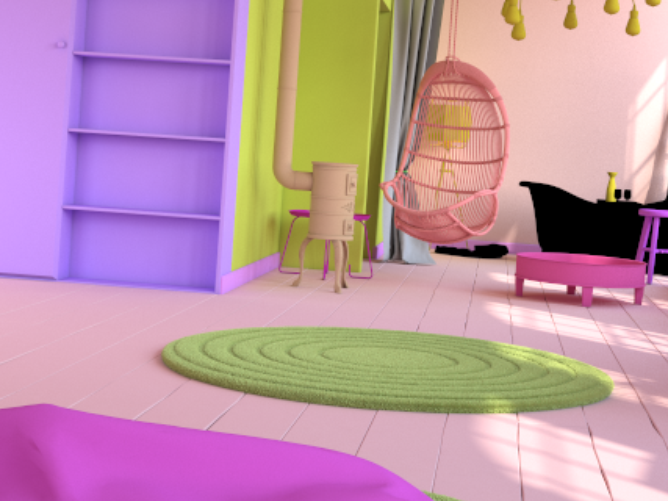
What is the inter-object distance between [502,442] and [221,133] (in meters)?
4.36

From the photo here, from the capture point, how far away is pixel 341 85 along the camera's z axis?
10.4 meters

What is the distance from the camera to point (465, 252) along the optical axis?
506 inches

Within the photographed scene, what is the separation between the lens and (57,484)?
6.80 feet

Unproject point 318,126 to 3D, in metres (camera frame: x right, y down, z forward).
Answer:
(-0.12, -0.94, 10.46)

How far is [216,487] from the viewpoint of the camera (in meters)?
2.17

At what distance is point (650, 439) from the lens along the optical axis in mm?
4828

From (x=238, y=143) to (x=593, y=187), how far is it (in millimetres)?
5769

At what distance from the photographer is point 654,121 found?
13.3 meters

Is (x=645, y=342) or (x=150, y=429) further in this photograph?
(x=645, y=342)

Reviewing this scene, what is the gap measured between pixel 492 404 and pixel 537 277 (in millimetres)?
4177

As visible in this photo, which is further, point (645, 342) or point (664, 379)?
point (645, 342)

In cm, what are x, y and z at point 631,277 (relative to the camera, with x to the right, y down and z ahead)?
(196, 18, 914)

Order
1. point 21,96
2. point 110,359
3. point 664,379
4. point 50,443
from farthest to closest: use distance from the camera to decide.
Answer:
point 21,96
point 664,379
point 110,359
point 50,443

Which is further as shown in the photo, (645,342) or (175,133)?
(175,133)

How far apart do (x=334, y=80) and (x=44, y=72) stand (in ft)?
8.80

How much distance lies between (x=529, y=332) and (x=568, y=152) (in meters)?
6.20

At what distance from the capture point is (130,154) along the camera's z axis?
864 centimetres

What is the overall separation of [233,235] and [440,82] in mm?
2248

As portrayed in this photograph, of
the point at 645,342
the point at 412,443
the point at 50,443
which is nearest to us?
the point at 50,443

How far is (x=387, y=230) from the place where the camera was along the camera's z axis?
11537 mm

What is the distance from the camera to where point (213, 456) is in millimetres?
2196

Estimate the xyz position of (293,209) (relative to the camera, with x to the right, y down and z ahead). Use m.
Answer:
(-0.31, -0.32, 10.52)
